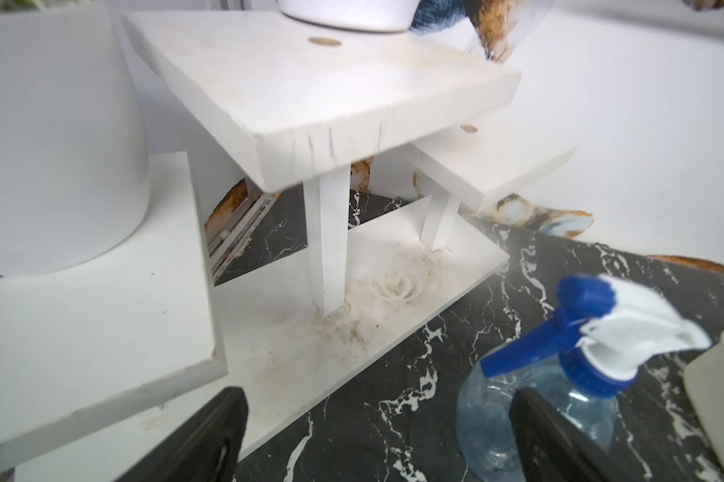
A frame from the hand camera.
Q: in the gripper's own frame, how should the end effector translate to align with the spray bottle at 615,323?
The move is 3.7 inches right and 0.4 inches up.

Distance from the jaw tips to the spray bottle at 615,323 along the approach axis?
Looks like 0.9 inches.

